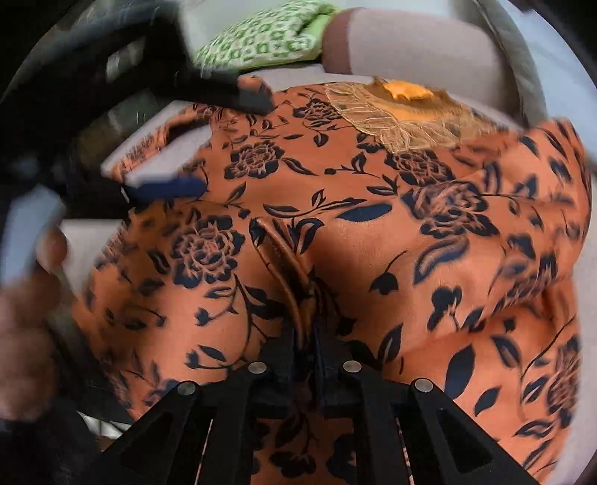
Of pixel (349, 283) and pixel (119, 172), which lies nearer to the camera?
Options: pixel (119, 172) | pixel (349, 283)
pixel (349, 283)
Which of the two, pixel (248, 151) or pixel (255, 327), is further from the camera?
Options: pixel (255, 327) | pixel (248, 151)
pixel (248, 151)
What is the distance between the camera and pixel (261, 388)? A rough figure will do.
3 inches
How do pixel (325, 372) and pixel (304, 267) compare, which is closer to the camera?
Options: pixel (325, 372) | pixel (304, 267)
pixel (325, 372)
